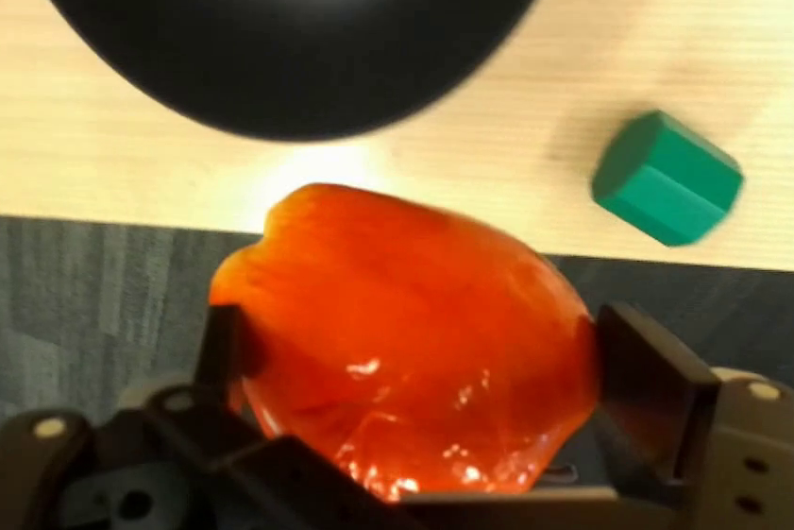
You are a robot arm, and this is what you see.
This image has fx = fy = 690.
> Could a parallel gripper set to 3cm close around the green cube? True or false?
false
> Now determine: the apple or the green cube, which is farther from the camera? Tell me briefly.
The farther one is the green cube.
